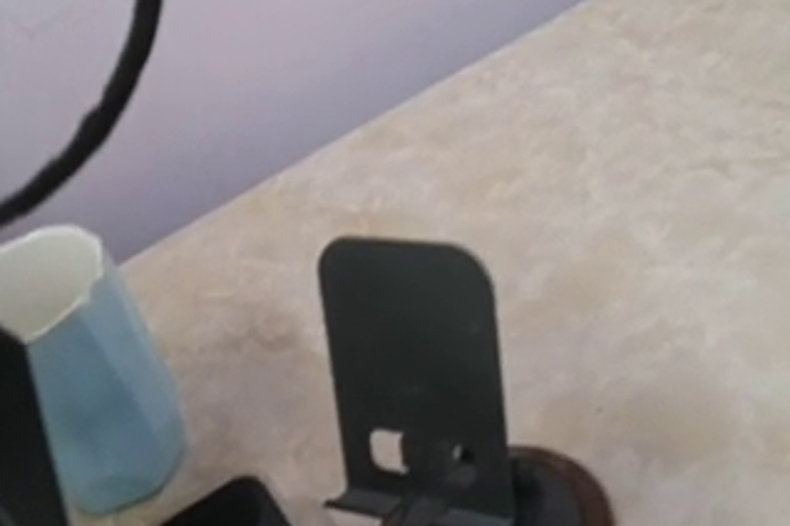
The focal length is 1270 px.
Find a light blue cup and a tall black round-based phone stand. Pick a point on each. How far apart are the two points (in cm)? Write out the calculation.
Light blue cup: pixel (48, 286), depth ~ 55.3 cm
Tall black round-based phone stand: pixel (423, 311), depth ~ 40.3 cm
Gap across the image ~ 15.2 cm
Depth gap = 55.3 - 40.3 = 15.0 cm
Total distance = sqrt(gap across the image**2 + depth gap**2) = sqrt(15.2**2 + 15.0**2) = 21.4 cm
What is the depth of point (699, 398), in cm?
49.5
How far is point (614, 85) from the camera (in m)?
0.68
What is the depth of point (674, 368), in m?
0.51
